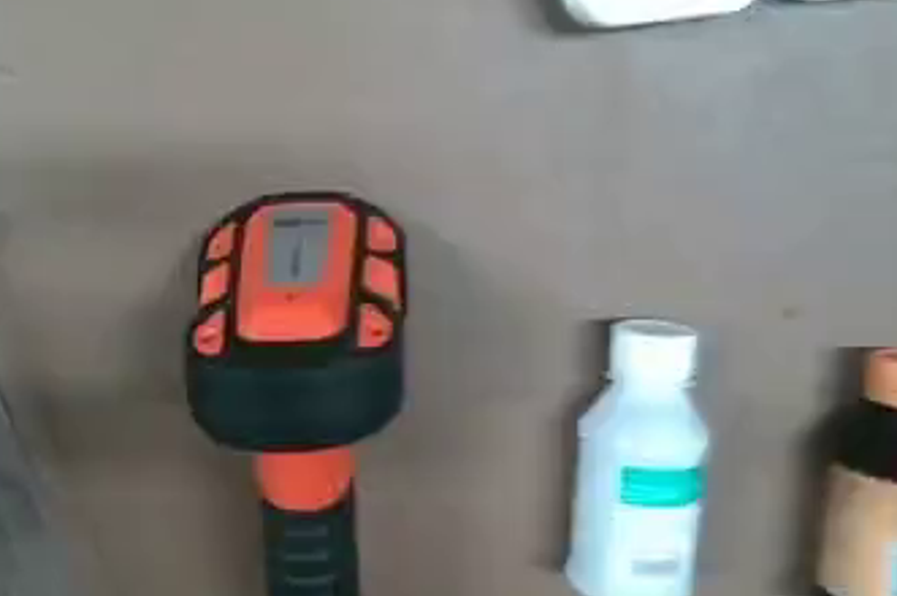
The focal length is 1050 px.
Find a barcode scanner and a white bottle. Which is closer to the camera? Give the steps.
Barcode scanner: pixel (294, 461), depth ≈ 32.7 cm
White bottle: pixel (640, 467), depth ≈ 36.5 cm
Compare the depths: 32.7 < 36.5
Answer: barcode scanner
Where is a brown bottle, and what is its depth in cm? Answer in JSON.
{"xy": [887, 497], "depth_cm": 36.5}
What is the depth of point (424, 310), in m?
0.399
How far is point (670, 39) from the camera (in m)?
0.371
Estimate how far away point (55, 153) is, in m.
0.392
